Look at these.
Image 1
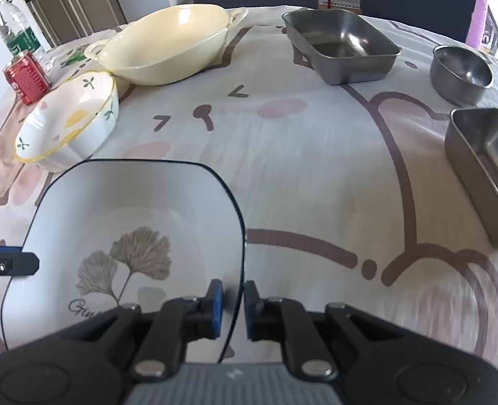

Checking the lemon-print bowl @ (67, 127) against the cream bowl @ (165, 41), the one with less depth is the lemon-print bowl.
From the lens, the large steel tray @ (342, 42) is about 339 millimetres away.
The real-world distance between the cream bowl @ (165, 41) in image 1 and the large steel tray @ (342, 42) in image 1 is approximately 262 millimetres.
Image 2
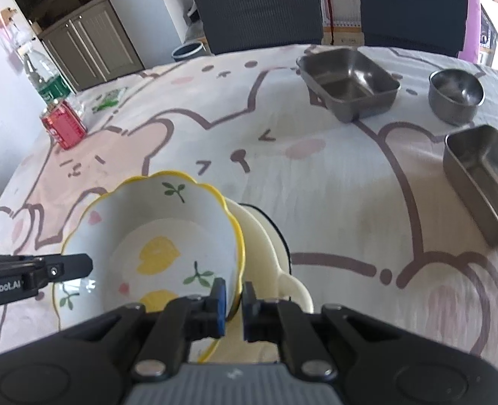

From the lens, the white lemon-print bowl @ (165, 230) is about 199 millimetres away.
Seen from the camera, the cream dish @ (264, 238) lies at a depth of 207 millimetres.
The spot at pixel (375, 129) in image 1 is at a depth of 253 millimetres.
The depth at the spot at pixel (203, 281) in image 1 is 178 millimetres.
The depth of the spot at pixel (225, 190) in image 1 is 165 millimetres.
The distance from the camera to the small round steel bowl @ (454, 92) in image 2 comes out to 329 millimetres.
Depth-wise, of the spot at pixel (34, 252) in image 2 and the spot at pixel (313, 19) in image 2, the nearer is the spot at pixel (34, 252) in image 2.
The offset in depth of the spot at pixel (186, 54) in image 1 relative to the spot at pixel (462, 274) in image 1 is 97 millimetres.
